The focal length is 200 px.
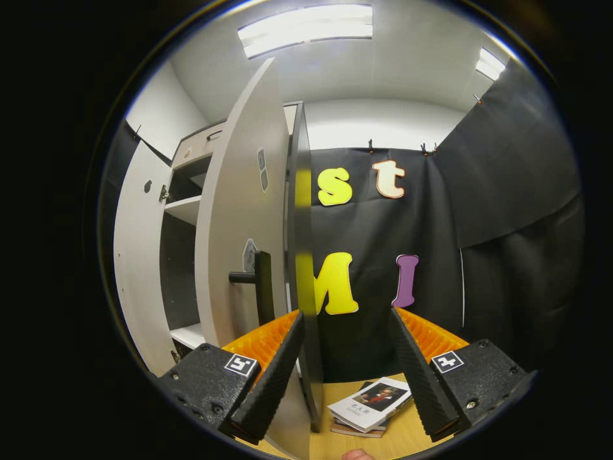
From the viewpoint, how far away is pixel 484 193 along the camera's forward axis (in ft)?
1.786

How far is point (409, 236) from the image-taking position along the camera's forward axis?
0.822m

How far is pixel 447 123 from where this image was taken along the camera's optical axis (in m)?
0.915

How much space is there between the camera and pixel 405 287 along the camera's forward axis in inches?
30.38

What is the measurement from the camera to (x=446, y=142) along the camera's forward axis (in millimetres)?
744

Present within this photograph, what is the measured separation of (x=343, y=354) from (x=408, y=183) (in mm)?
1044

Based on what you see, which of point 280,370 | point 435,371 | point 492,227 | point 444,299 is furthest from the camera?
point 444,299

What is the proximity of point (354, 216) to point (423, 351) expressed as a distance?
83.5 cm

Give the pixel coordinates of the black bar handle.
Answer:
(259, 287)

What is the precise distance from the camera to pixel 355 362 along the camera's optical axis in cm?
69.9

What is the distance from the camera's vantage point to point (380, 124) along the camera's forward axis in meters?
1.021

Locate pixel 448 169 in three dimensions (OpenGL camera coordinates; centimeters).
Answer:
(75.6, 41.0, -79.5)

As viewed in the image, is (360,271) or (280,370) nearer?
(280,370)

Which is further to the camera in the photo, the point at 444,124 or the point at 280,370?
the point at 444,124

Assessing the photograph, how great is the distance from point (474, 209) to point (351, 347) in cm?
96.1

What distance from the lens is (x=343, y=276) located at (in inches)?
31.90

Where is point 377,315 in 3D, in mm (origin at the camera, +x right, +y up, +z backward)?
(309, -439, -756)

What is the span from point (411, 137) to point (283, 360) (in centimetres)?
133.2
